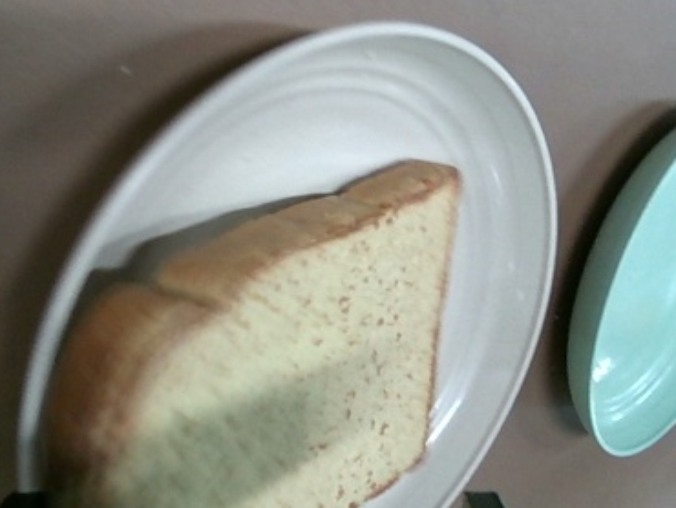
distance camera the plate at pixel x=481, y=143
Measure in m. 0.246 m
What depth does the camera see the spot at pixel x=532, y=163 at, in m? 0.256 m
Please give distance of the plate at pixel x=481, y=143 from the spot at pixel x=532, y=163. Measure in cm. 2.3 cm
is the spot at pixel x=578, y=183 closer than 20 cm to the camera no
